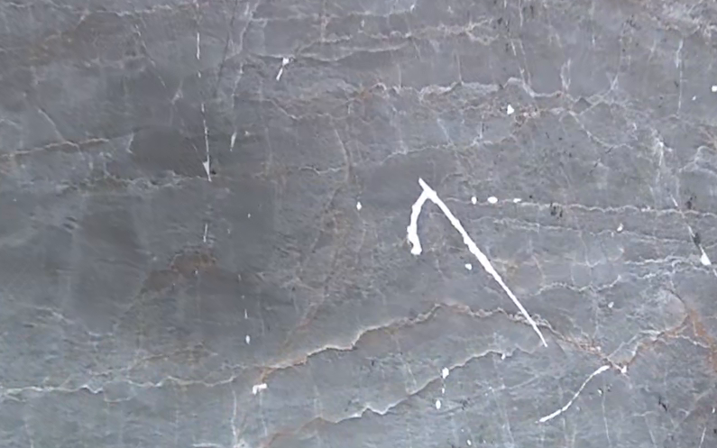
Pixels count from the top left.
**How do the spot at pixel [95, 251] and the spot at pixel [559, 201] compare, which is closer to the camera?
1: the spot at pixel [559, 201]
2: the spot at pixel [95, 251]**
2

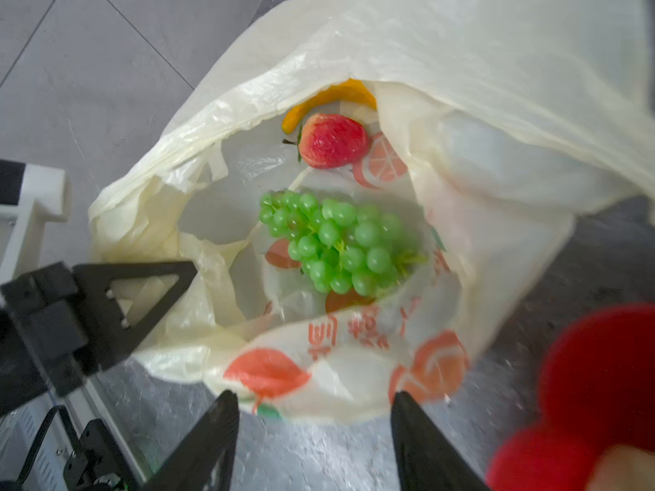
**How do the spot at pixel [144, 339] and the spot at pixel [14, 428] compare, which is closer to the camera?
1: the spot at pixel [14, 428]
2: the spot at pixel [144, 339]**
2

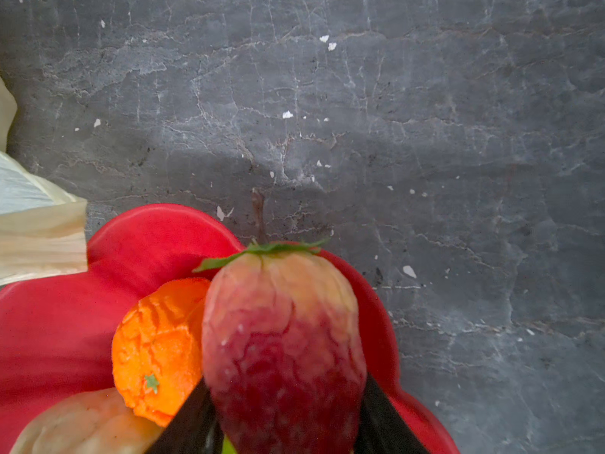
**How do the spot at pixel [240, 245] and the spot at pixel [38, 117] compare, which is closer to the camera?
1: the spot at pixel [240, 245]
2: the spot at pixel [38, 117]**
1

